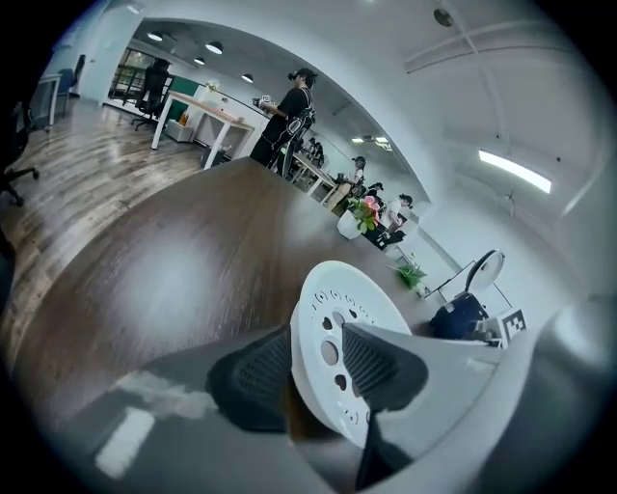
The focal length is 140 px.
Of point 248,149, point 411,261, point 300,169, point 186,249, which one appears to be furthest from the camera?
point 300,169

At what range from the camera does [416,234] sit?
318.7cm

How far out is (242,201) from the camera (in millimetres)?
231

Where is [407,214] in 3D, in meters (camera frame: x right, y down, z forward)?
(2.580, -1.049, 3.546)

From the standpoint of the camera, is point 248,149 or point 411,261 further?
point 411,261

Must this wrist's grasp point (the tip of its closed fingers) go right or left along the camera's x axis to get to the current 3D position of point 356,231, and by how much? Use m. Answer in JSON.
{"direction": "right", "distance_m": 0.126}

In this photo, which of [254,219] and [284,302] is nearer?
[284,302]

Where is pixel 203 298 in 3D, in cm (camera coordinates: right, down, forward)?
(-9.0, 3.8, 10.0)

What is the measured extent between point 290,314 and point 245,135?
2765 millimetres

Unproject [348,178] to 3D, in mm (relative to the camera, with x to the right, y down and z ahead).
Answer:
(717, -1522, 2770)

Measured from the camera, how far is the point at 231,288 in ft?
0.405

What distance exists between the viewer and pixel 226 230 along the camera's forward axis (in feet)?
0.542

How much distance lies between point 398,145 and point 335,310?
326.1 centimetres

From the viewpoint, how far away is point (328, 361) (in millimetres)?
128

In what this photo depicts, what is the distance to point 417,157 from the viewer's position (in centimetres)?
225.8

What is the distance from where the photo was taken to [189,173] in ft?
4.116

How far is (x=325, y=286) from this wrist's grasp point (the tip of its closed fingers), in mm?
90

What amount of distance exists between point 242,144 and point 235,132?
0.709 feet

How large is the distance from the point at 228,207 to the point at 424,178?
149.49 inches

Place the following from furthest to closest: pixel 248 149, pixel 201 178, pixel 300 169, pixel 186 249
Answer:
pixel 300 169 → pixel 248 149 → pixel 201 178 → pixel 186 249

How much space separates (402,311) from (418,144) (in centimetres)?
339.1

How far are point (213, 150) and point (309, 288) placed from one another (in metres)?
2.006

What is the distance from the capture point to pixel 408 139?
204.8cm

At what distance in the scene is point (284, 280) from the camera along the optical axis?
17.7 centimetres

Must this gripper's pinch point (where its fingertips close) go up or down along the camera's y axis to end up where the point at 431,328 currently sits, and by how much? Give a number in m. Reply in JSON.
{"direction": "down", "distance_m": 0.265}

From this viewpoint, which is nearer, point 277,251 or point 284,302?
point 284,302

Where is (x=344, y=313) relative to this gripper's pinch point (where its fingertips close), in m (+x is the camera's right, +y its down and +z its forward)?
(0.036, 0.033, 0.086)
